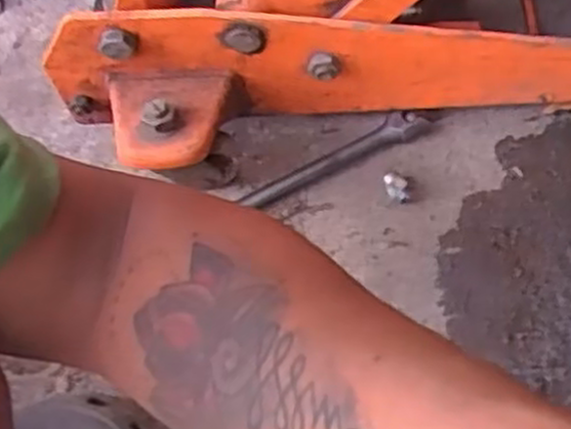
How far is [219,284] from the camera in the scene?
0.987 feet

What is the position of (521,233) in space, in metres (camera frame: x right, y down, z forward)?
(0.201, 0.018, 0.641)

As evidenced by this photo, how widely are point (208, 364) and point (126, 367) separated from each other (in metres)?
0.044

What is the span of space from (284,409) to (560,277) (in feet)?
1.365

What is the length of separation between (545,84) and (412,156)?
5.33 inches

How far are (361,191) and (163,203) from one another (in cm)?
37.4

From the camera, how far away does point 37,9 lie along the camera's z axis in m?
0.828

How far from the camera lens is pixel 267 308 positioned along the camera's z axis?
289 millimetres

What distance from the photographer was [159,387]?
12.25 inches

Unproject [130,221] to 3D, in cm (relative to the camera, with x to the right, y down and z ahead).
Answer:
(-5.8, 0.1, 32.5)

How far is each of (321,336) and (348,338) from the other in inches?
0.40

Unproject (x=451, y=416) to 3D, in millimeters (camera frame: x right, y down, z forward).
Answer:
(50, 60, 236)

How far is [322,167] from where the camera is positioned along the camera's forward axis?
2.257 ft

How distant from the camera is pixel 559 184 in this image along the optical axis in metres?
0.653

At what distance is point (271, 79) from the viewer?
645 mm

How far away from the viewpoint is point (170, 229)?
12.54 inches

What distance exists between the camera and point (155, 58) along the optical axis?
0.633m

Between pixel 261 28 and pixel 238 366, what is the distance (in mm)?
365
